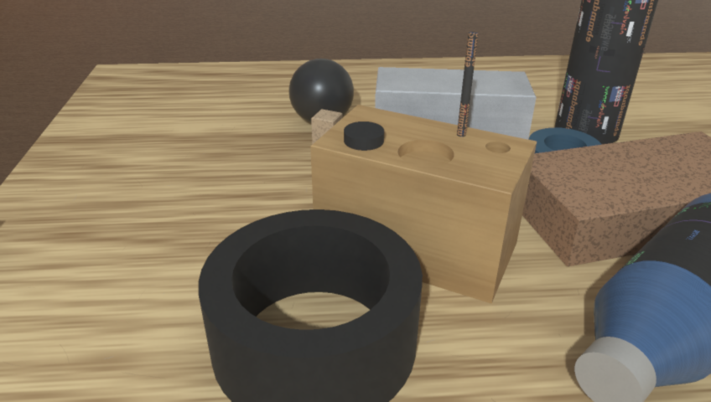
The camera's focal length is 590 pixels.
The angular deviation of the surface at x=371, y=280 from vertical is 0°.
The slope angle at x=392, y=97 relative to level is 90°.
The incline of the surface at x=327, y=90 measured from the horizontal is 64°.
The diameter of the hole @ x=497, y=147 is 1.4 centimeters.
